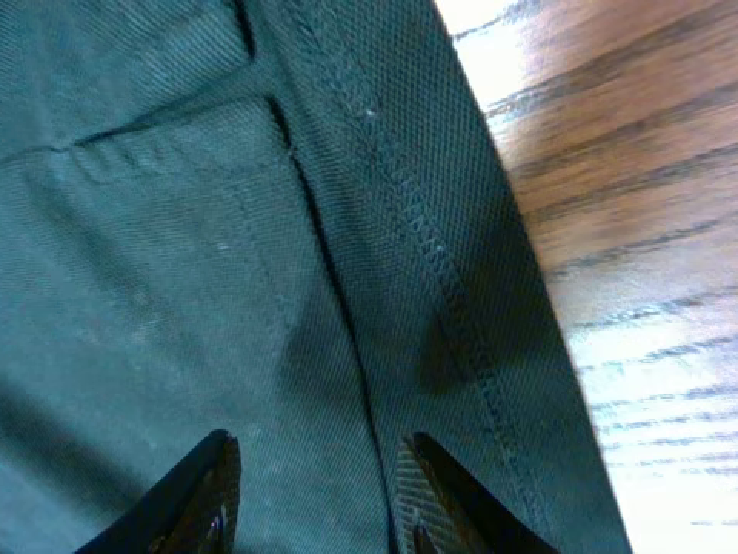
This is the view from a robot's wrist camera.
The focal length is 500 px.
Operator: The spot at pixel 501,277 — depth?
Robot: approximately 91 millimeters
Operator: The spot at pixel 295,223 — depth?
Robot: approximately 94 millimeters
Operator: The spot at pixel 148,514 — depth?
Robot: approximately 59 millimeters
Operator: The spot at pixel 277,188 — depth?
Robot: approximately 92 millimeters
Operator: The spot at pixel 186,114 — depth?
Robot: approximately 87 millimeters
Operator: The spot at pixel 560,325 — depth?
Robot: approximately 95 millimeters
